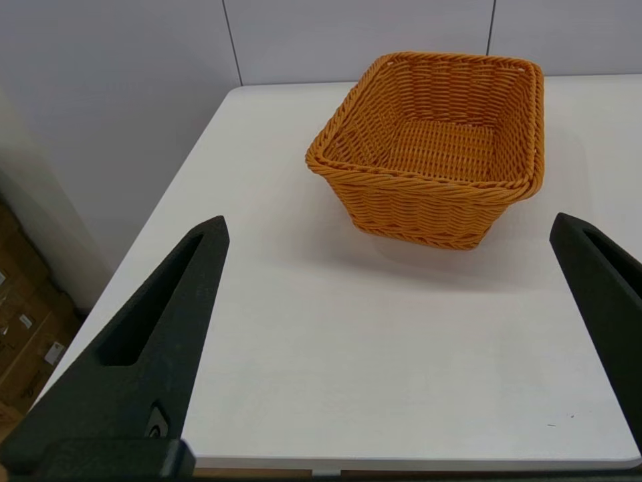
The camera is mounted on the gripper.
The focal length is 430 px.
Query: Any idea how wide the orange-tan basket located at [432, 150] is?
Result: About 19.5 centimetres
Query: Give me the depth of the orange-tan basket located at [432, 150].
Result: About 52.0 centimetres
